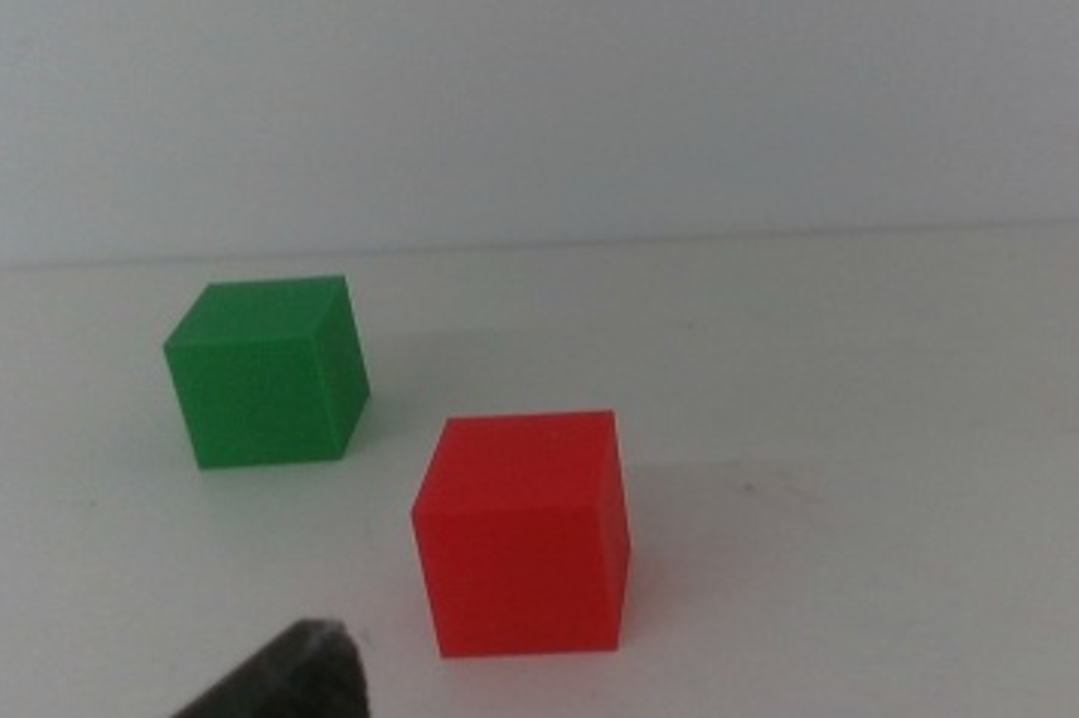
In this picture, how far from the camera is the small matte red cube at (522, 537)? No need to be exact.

37 centimetres

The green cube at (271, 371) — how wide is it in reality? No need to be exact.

7 centimetres

